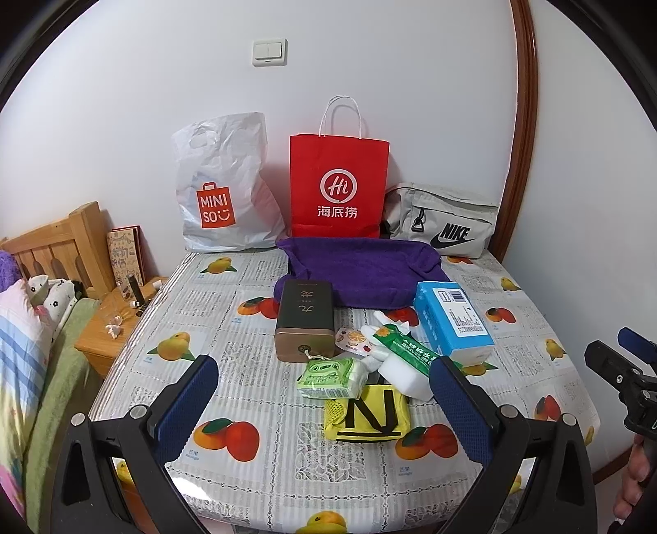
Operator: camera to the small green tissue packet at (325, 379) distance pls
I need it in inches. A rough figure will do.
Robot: about 11 inches
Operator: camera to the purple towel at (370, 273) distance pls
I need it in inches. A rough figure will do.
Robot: about 21 inches
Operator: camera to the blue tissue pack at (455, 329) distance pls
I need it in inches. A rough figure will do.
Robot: about 13 inches
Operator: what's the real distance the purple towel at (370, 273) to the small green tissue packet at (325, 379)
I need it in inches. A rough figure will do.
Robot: about 12 inches
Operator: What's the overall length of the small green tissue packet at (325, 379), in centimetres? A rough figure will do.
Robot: about 8 centimetres
